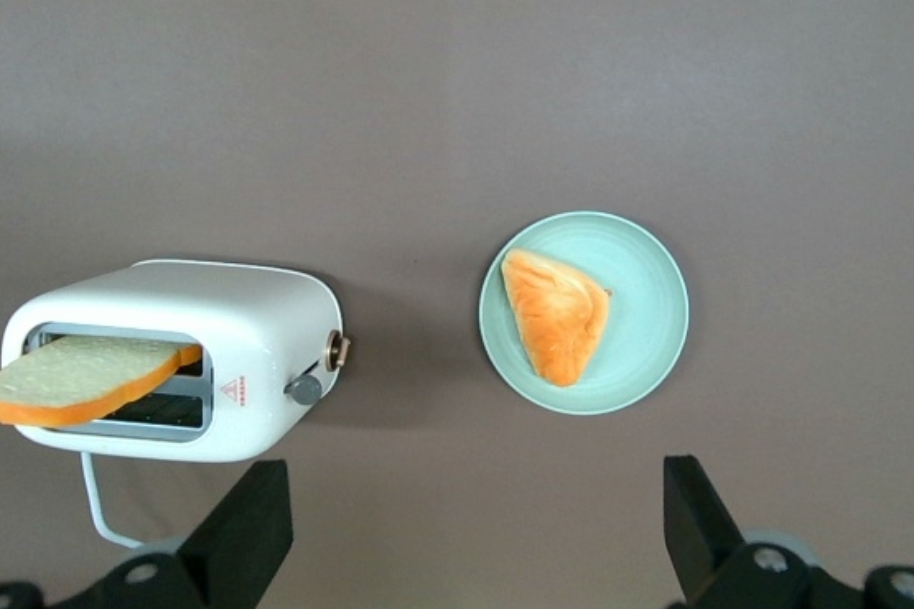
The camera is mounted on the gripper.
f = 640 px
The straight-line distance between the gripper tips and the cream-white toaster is 39.8 centimeters.
